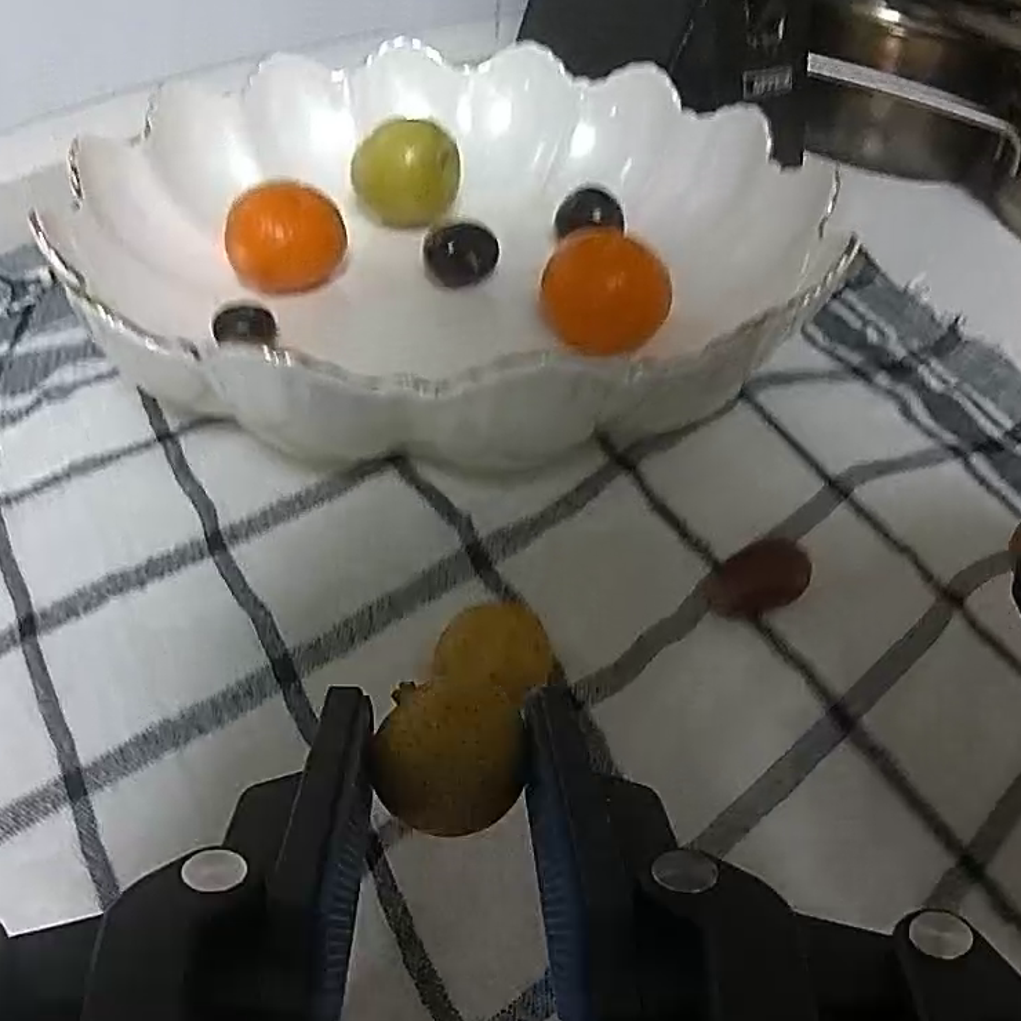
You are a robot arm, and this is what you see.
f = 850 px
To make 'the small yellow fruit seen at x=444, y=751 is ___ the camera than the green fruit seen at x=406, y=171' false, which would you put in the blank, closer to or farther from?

farther from

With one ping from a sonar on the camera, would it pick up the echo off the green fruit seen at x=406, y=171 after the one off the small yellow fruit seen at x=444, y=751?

yes

